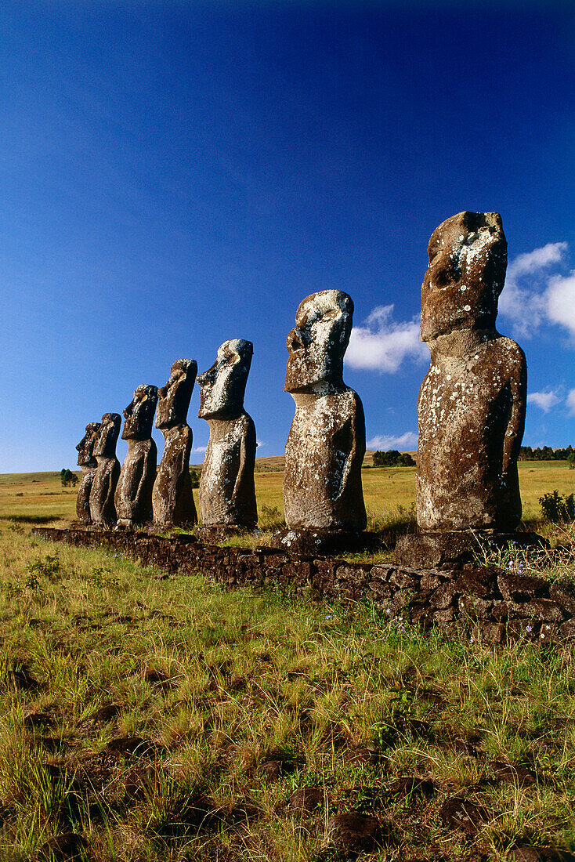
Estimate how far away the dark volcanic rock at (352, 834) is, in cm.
240.4
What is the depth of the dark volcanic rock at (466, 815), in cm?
248.0
